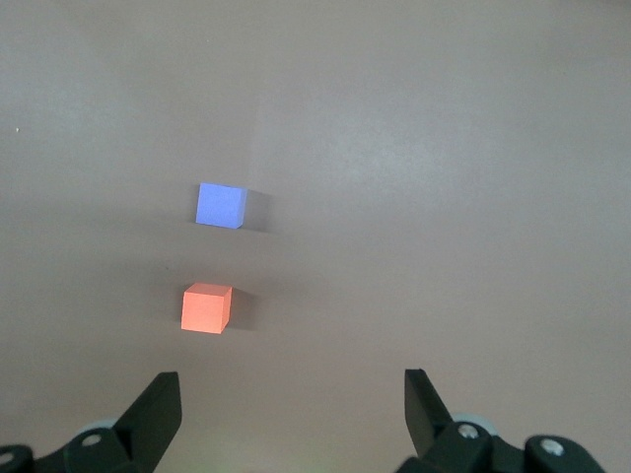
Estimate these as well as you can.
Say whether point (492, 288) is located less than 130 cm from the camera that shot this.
yes
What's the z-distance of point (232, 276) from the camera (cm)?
~63.9 cm
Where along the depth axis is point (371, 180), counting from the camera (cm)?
~61.7 cm
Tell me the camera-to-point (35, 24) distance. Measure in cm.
~57.8 cm
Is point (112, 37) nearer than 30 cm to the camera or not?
no
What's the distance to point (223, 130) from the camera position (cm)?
~60.3 cm
